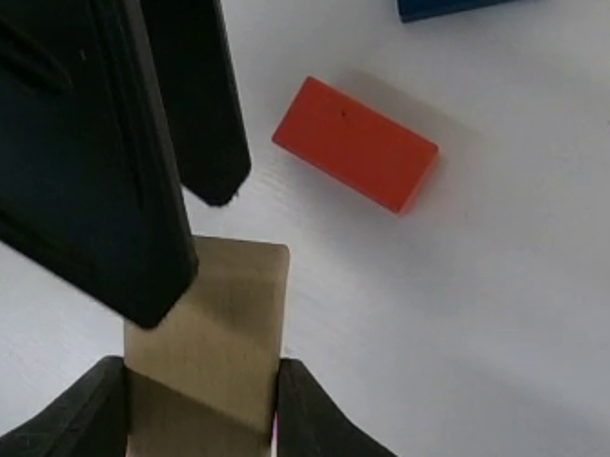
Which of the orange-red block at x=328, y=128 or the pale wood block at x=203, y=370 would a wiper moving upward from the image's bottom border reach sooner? The pale wood block.
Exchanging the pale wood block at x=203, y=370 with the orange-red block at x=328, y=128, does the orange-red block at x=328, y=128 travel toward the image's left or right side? Left.
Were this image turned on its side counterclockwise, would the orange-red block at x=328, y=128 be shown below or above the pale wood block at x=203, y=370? Above.
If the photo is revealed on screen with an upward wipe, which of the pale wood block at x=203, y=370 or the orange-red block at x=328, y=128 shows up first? The pale wood block.
